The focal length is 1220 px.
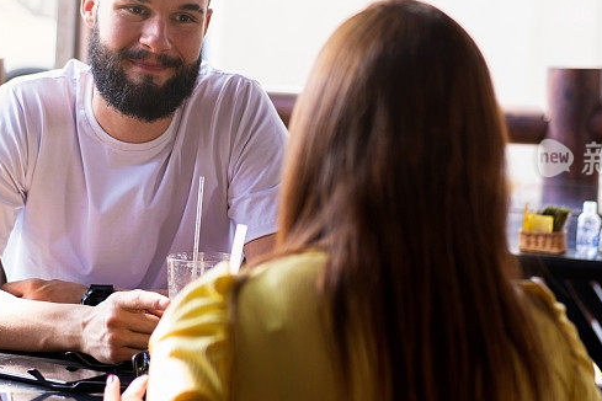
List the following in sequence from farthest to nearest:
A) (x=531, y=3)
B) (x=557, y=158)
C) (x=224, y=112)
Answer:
(x=531, y=3)
(x=557, y=158)
(x=224, y=112)

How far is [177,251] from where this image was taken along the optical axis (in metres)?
2.04

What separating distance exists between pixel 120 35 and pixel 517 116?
1.96 m

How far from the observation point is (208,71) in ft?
7.21

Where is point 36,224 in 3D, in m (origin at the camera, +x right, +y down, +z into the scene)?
(-0.43, 0.04, 2.00)

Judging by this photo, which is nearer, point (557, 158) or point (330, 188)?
point (330, 188)

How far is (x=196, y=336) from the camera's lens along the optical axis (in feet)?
3.36

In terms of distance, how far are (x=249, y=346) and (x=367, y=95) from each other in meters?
0.23

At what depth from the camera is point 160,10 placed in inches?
78.9

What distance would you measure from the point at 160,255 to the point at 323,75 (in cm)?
103

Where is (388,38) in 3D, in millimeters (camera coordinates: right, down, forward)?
(75, -139, 1040)

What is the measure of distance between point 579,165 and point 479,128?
2.72 m

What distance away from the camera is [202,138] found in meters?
2.10

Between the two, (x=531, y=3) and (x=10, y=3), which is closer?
(x=10, y=3)

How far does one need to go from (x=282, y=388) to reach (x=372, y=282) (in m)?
0.11

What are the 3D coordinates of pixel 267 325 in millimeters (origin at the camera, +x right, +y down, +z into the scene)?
(-27, 103, 1006)

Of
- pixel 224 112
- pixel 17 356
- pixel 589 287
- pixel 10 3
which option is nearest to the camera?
pixel 17 356

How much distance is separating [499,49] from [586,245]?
22.3 feet

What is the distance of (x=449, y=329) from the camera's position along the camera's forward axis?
103 centimetres

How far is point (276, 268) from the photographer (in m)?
1.03

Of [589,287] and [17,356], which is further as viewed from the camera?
[589,287]

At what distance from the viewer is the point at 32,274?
203 centimetres

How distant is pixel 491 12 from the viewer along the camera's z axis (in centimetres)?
937
